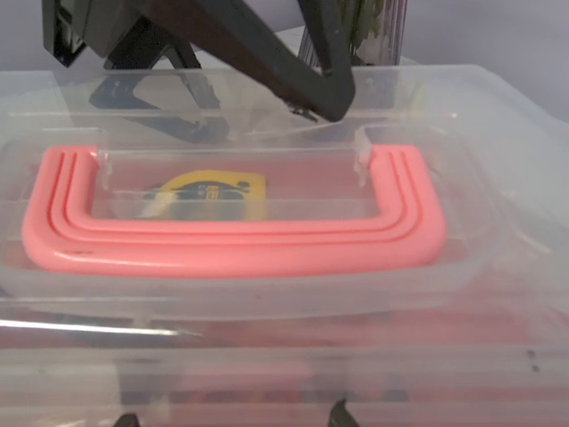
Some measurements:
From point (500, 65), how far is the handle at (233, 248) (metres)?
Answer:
About 0.508 metres apart.
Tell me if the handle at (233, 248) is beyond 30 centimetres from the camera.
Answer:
No
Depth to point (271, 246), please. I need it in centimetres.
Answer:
Roughly 10.5 centimetres.
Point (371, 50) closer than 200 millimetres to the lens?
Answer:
No
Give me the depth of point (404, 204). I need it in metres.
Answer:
About 0.122 metres.
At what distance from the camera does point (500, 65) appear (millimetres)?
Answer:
Approximately 493 millimetres.
